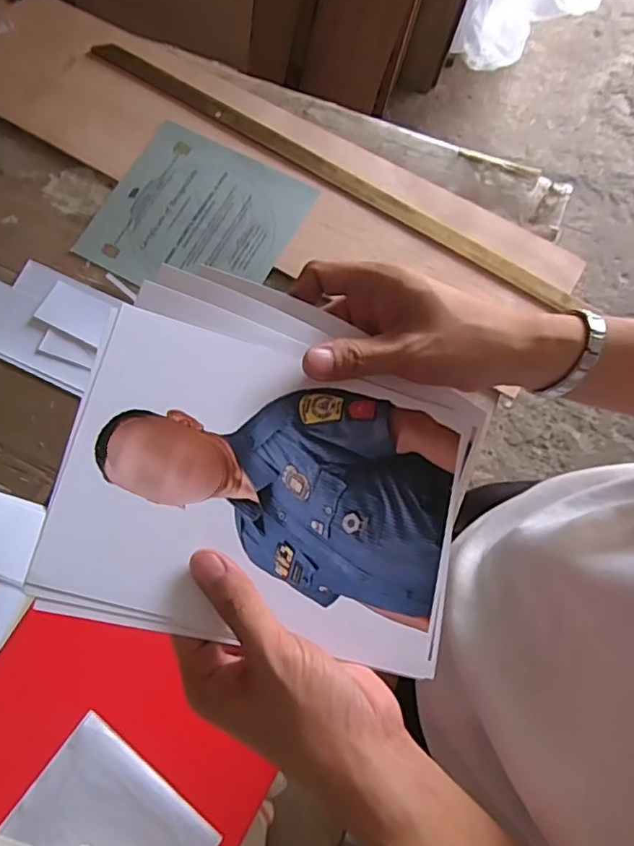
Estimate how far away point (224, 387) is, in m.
0.299
